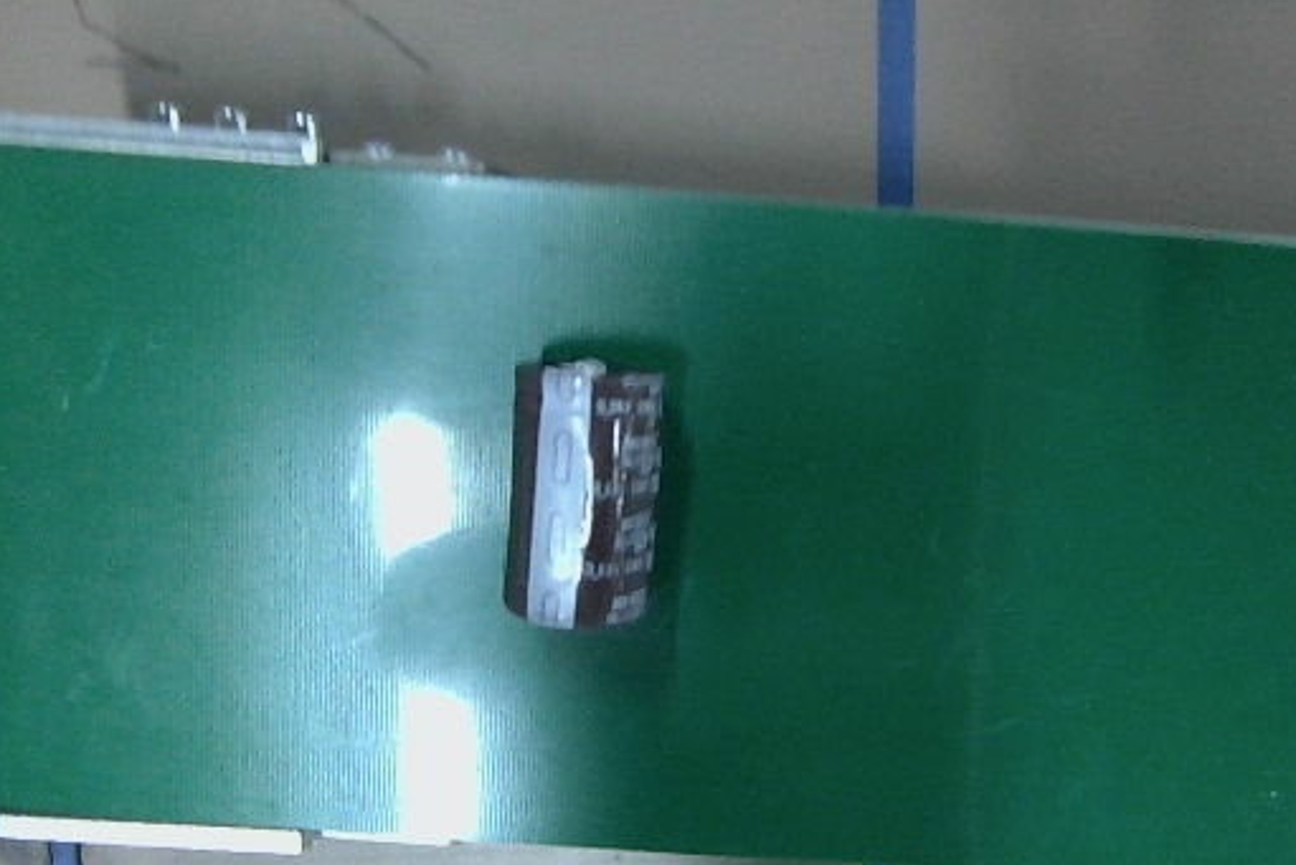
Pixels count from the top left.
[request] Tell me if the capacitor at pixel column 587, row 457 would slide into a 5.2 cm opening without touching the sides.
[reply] Yes
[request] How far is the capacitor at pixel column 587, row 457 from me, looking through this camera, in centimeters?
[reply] Close to 23.7 cm.
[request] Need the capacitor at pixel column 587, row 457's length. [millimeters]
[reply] It measures roughly 55 mm.
